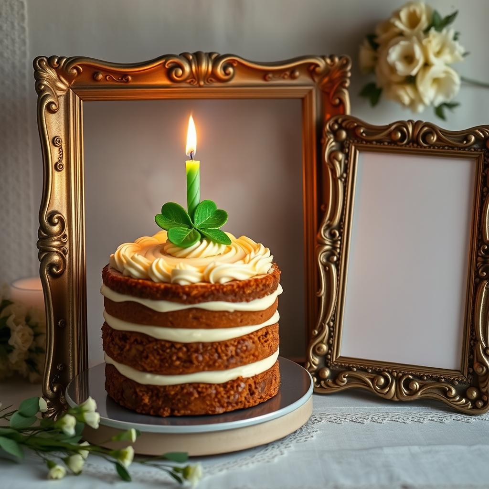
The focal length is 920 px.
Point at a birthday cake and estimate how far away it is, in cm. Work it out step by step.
Pixel: (190, 324)
Endpoints: (164, 415), (212, 202)
Size in pixels = √((212 - 164)² + (415 - 202)²) = 218 px
Real size ≈ 13.9 cm
Depth = focal length × real size / size in pixels = 920 × 13.9 / 218 = 58.7 cm
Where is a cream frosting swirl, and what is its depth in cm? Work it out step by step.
Pixel: (192, 260)
Endpoints: (110, 260), (271, 261)
Size in pixels = √((271 - 110)² + (261 - 260)²) = 161 px
Real size ≈ 10.6 cm
Depth = focal length × real size / size in pixels = 920 × 10.6 / 161 = 60.6 cm
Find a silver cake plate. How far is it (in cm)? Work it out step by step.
Pixel: (199, 427)
Endpoints: (72, 406), (310, 413)
Size in pixels = √((310 - 72)² + (413 - 406)²) = 238 px
Real size ≈ 15.1 cm
Depth = focal length × real size / size in pixels = 920 × 15.1 / 238 = 58.4 cm
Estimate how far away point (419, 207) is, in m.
0.676
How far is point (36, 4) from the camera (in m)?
0.730
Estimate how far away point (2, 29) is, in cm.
73.2
